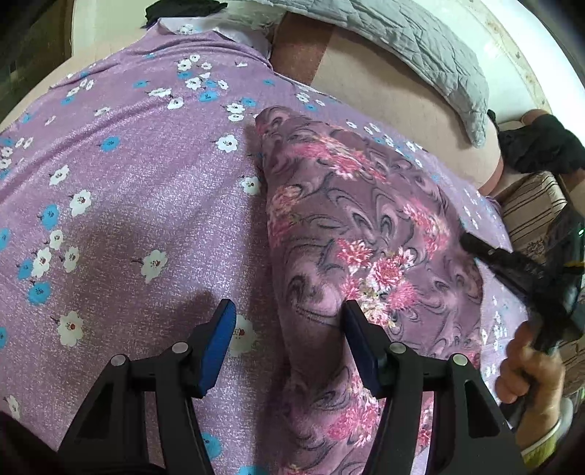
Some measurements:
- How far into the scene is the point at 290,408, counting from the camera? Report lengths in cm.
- Around 9.5 cm.
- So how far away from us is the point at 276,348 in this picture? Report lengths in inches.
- Around 5.5 in.
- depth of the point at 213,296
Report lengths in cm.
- Around 13.8 cm.
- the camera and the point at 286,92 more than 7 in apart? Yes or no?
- Yes.
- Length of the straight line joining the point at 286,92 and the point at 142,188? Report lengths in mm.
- Around 279 mm.
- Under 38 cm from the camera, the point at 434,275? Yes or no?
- Yes.
